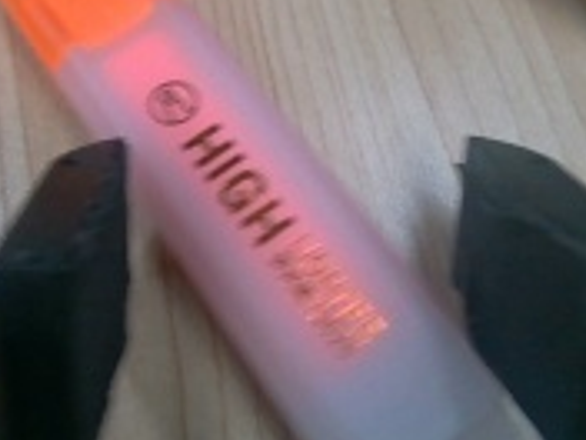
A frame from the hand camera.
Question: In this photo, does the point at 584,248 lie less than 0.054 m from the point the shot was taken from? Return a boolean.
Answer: false

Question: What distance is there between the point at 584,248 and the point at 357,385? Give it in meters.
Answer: roughly 0.037 m

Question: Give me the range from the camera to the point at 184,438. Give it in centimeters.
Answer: roughly 10.3 cm

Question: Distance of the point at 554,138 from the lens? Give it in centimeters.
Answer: roughly 11.9 cm

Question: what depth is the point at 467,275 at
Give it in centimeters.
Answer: roughly 9.0 cm

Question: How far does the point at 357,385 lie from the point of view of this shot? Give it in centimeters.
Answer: roughly 9.7 cm

